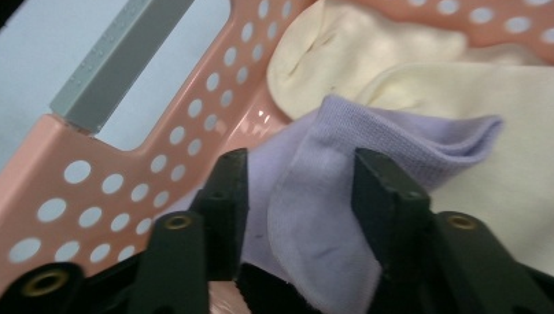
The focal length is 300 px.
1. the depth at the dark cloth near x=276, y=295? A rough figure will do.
11 cm
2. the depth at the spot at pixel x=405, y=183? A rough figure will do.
8 cm
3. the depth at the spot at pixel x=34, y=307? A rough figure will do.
5 cm
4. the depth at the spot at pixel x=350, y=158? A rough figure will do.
11 cm
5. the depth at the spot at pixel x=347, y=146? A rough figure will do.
11 cm
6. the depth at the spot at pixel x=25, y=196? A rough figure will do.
9 cm
